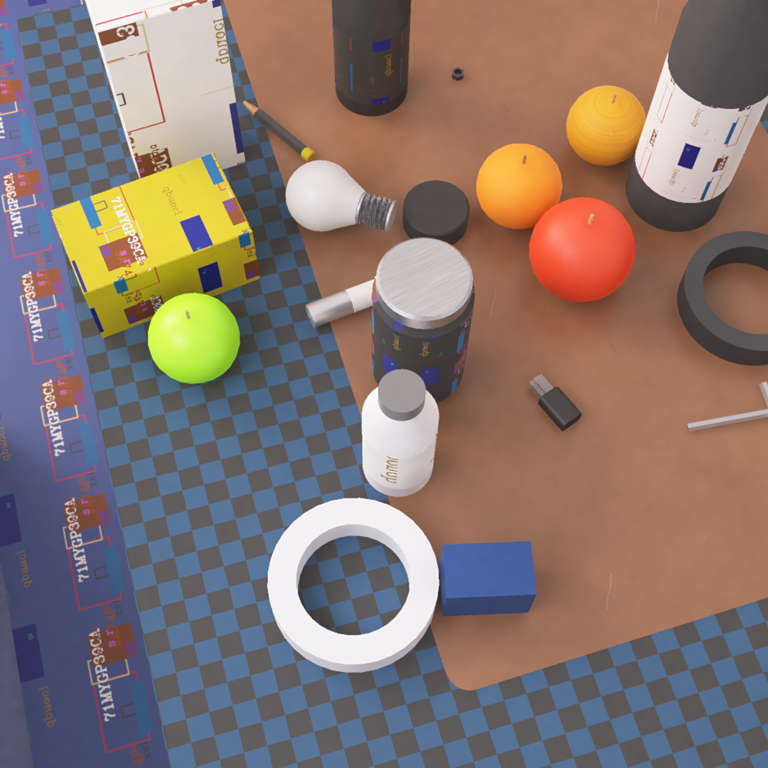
Question: Report the depth value at the bulb at pixel (334, 200). Reply in plain English.
Answer: From where the picture was taken, the bulb at pixel (334, 200) is about 88.9 cm away.

Question: What's the camera's distance to the point at (524, 333)? Reply in plain English.
Answer: The camera sees the point at (524, 333) at a depth of 89.2 cm.

Question: hey which is further back, the battery at pixel (340, 304) or the bottle at pixel (399, 434)
Reply in plain English.
Answer: Of the battery at pixel (340, 304) and the bottle at pixel (399, 434), the more remote from the camera is the battery.

Question: What's the depth of the point at (402, 18) in this frame? Reply in plain English.
Answer: The distance from the camera to the point at (402, 18) is 89.4 cm.

